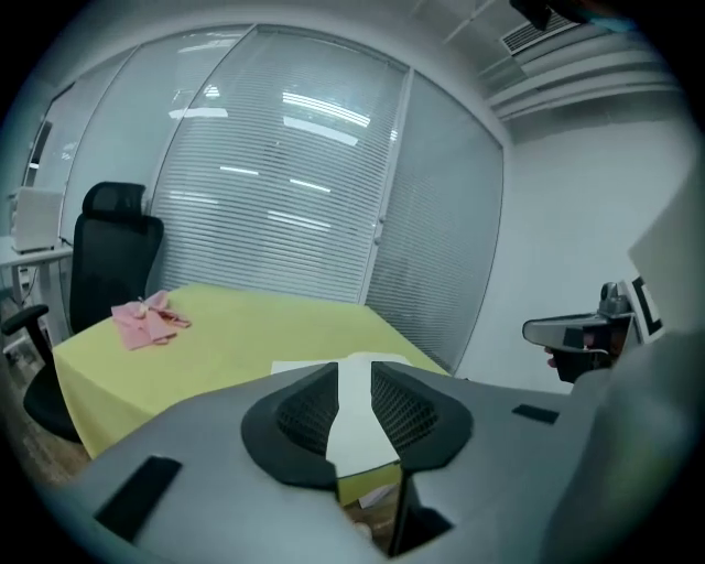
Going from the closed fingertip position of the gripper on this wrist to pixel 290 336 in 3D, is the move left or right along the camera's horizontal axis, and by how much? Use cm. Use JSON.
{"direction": "left", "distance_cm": 15.8}

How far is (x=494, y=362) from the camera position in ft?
3.568

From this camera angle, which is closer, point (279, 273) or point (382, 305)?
point (279, 273)

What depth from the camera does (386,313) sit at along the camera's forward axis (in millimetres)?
881

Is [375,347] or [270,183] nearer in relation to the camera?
[375,347]

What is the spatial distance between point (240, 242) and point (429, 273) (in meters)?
0.964

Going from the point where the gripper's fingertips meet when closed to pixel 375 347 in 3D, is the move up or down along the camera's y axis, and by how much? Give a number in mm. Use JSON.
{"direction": "down", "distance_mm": 115}

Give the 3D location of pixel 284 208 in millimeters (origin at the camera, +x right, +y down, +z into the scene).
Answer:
(-281, -298, 618)

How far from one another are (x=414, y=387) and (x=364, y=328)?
0.455m

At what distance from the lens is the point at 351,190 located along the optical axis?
2.267ft

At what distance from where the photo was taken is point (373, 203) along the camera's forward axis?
0.736 m

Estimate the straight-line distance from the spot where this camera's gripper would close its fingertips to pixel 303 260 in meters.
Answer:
0.630

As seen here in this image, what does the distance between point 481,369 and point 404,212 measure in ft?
4.849

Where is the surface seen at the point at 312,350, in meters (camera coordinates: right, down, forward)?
(-0.088, 0.147, 0.331)

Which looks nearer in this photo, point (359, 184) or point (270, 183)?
point (270, 183)

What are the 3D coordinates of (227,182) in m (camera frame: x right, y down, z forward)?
(-0.510, -0.403, 0.516)

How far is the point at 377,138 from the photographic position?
0.672m

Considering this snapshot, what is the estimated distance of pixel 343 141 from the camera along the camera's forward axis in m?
0.629

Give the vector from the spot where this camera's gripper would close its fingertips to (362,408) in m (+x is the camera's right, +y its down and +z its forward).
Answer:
(0.005, 0.130, 0.097)

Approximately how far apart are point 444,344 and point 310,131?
1.515m

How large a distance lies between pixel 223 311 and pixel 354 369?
15.13 inches

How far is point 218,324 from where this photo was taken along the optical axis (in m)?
0.320

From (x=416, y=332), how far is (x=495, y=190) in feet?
4.307

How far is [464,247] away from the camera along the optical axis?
98.1 cm

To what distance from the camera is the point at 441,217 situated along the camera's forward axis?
88.0 cm

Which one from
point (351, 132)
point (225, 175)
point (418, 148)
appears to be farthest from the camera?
point (418, 148)

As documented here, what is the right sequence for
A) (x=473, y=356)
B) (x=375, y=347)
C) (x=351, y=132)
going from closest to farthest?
(x=375, y=347), (x=351, y=132), (x=473, y=356)
